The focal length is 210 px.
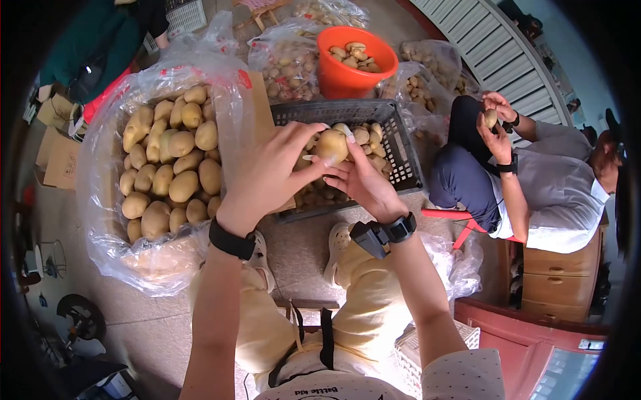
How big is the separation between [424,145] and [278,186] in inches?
40.68

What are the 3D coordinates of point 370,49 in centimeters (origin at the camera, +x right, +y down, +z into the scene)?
(24.5, -76.3, 72.8)

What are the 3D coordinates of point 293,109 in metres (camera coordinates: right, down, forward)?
(-0.079, -0.318, 0.584)

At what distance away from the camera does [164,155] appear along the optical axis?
318 mm

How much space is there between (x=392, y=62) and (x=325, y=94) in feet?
1.151

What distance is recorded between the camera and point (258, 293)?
0.358m

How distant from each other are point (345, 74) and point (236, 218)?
0.672 meters

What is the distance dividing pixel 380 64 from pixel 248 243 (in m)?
0.958

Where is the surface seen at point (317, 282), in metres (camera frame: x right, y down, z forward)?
(-0.007, 0.285, 0.785)

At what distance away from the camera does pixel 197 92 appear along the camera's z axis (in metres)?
0.351

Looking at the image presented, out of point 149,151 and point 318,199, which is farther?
point 318,199

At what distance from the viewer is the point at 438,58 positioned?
964 mm

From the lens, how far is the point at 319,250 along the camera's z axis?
0.793 m

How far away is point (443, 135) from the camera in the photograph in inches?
34.91

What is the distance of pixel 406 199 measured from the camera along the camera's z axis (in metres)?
0.903

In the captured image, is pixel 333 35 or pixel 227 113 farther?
pixel 333 35

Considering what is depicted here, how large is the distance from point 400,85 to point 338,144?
31.71 inches

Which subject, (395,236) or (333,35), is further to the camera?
(333,35)

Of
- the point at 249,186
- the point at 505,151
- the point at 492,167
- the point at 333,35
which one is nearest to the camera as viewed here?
the point at 249,186

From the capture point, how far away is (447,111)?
1.021 meters

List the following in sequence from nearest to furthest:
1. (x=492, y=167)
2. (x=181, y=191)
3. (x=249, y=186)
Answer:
1. (x=249, y=186)
2. (x=181, y=191)
3. (x=492, y=167)

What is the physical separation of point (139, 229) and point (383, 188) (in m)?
0.466

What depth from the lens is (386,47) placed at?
0.679m
